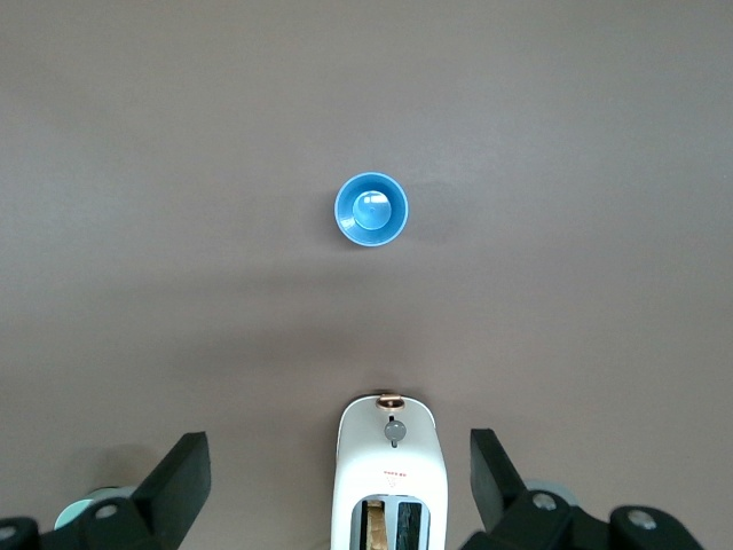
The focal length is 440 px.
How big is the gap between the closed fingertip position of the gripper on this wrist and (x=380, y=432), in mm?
432

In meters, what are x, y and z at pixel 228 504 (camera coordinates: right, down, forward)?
(-0.219, 0.354, 0.683)

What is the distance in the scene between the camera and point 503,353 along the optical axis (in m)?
0.63

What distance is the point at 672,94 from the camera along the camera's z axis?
1.877 ft

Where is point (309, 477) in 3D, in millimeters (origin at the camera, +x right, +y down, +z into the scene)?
(-91, 305, 672)

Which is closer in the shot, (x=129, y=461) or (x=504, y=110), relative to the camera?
(x=504, y=110)

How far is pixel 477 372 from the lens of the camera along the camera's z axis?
63.9cm

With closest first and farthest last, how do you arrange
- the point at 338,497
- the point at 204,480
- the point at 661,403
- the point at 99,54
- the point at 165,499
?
the point at 165,499 → the point at 204,480 → the point at 338,497 → the point at 99,54 → the point at 661,403

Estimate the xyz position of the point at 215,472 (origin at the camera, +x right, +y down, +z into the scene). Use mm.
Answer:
(-235, 300, 674)

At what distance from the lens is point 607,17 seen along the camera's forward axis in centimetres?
55.9

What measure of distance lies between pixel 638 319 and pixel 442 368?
28.4 cm

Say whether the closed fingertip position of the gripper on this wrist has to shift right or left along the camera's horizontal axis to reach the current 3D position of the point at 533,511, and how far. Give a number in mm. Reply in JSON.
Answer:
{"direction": "right", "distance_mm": 48}

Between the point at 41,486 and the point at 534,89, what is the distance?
0.93 m

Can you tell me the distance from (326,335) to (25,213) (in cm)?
45.4

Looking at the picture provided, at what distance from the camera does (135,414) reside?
0.66 metres

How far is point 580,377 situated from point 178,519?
0.63 m

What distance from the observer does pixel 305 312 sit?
0.63 meters

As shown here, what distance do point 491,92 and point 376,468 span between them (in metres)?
0.50

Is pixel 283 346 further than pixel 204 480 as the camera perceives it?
Yes

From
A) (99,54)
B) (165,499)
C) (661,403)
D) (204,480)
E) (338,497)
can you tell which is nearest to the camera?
(165,499)

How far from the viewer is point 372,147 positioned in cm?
59.2

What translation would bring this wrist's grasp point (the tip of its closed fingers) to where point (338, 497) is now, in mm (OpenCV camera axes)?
(-27, 213, 380)

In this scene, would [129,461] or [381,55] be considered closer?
[381,55]

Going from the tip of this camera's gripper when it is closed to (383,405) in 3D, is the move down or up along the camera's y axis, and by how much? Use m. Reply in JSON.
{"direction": "down", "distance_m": 0.122}

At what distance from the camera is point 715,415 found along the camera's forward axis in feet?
2.10

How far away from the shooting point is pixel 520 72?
57.2 cm

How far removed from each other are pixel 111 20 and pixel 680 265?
2.728ft
